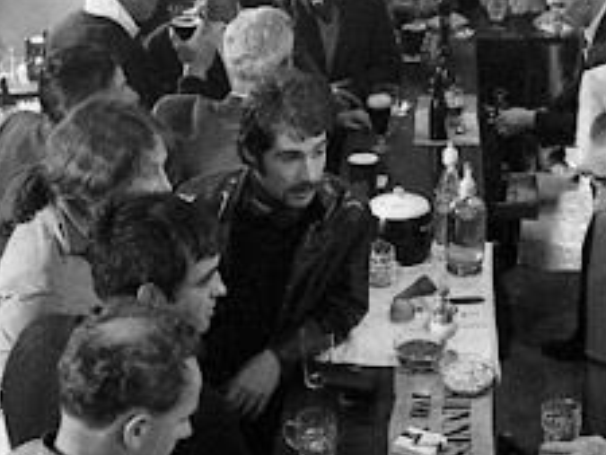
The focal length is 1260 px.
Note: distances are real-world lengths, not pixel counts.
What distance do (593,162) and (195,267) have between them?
36.1 inches

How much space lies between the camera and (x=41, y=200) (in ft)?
10.3

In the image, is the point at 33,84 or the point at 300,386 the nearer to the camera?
the point at 300,386

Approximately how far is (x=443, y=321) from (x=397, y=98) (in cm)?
206

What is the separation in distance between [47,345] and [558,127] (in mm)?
3885

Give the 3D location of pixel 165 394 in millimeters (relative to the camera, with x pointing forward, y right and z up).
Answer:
(2050, -225, -273)

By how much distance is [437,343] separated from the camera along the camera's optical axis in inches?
131

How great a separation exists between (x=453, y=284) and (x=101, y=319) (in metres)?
1.80

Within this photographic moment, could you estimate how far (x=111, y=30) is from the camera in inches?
176

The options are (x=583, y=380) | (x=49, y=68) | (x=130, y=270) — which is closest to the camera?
(x=130, y=270)

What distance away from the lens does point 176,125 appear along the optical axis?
4371 mm

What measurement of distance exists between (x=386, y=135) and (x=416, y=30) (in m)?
1.39

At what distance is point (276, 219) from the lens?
130 inches

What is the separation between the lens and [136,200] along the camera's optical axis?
263cm

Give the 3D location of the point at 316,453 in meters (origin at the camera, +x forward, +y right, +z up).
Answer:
(2.88, 0.03, -0.52)

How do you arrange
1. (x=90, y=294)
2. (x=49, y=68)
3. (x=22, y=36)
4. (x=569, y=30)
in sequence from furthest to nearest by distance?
1. (x=22, y=36)
2. (x=569, y=30)
3. (x=49, y=68)
4. (x=90, y=294)

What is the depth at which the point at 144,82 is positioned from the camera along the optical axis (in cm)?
489

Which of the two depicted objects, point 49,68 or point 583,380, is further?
point 583,380

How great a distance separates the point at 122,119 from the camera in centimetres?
293

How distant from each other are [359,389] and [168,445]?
1061mm

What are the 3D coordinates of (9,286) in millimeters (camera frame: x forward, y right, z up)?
(2933, -681, -139)

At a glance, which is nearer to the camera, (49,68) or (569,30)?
(49,68)

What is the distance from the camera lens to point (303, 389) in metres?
3.26
